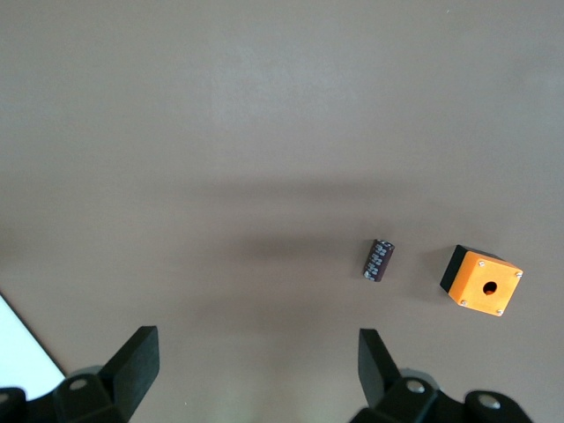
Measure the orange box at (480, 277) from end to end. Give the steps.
Actual size ≈ 8.7 cm
Opposite edges: (466, 306), (492, 254)
Apparent size = sqrt((492 - 466)^2 + (306 - 254)^2) = 58 px
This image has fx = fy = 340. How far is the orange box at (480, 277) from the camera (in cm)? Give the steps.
Distance = focal length * actual size / apparent size = 340 * 8.7 / 58 = 51.0 cm
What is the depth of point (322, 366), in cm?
59.8
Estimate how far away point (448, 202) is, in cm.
52.5
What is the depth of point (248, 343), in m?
0.587
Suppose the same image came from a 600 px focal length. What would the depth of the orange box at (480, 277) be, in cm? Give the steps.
Distance = focal length * actual size / apparent size = 600 * 8.7 / 58 = 90.0 cm
